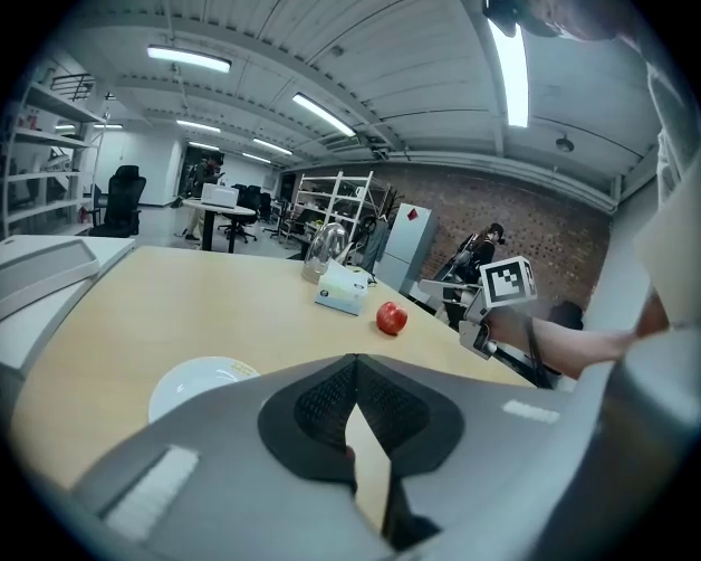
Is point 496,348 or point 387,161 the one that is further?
point 387,161

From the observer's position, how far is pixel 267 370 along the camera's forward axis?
22.4 cm

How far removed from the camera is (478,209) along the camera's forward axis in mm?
2141

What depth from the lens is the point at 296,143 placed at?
395.6cm

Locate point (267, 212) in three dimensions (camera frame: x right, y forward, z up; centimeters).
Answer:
(-278.6, 507.4, 224.5)

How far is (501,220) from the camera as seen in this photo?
1.916 meters

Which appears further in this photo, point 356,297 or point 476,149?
point 476,149

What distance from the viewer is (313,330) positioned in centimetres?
34.8

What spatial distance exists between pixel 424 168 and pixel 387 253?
6.103 ft

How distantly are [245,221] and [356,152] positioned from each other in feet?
9.654

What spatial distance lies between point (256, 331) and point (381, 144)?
3924 millimetres

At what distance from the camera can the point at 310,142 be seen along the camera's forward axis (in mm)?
3579

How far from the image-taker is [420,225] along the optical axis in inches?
88.55

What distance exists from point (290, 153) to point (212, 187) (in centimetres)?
395.1

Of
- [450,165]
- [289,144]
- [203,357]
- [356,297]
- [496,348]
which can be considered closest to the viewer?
[203,357]

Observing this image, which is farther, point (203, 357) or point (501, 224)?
point (501, 224)

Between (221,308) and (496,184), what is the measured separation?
131.80 inches

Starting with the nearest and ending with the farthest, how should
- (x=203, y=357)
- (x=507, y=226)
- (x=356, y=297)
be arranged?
(x=203, y=357)
(x=356, y=297)
(x=507, y=226)

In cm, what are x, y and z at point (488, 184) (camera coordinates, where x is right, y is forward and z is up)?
(216.6, 197.3, 149.1)

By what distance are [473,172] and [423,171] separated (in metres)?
0.926

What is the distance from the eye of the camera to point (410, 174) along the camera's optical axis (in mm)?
2874

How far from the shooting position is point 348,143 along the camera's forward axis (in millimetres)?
3038

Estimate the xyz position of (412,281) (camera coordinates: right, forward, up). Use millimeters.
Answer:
(1081, 2839, -13)
